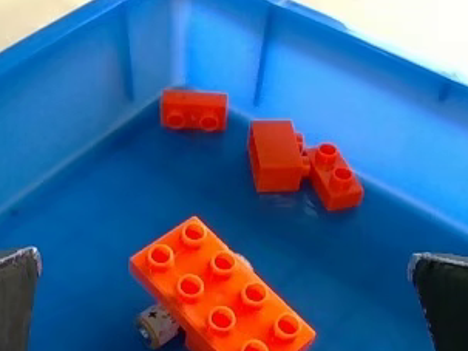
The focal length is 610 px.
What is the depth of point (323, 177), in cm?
25.7
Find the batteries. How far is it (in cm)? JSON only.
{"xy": [156, 327], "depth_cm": 21.0}
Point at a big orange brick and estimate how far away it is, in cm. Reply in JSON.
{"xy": [221, 308], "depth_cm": 19.4}
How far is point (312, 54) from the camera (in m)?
0.252
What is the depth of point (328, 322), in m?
0.220
